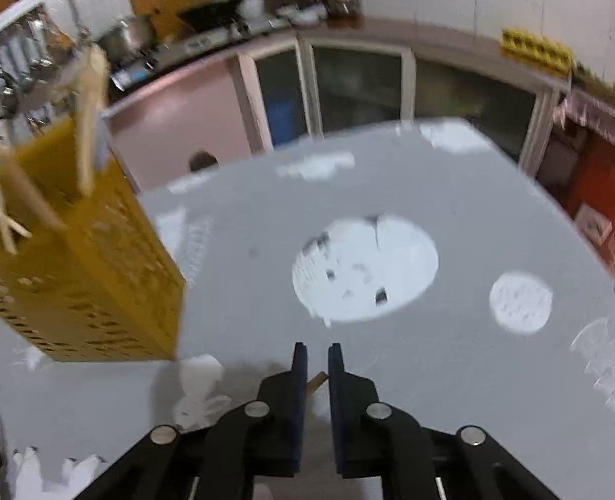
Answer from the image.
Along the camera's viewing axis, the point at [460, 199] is 26.8cm out.
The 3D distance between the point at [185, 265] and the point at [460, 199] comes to 26.3cm.
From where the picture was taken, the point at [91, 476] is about 13.6cm away.
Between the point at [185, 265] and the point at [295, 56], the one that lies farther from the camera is the point at [295, 56].
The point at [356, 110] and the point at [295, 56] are 38.4cm apart.
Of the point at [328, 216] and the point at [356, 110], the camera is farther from the point at [356, 110].
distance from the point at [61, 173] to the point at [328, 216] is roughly 22.1cm
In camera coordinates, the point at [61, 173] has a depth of 15.8cm.
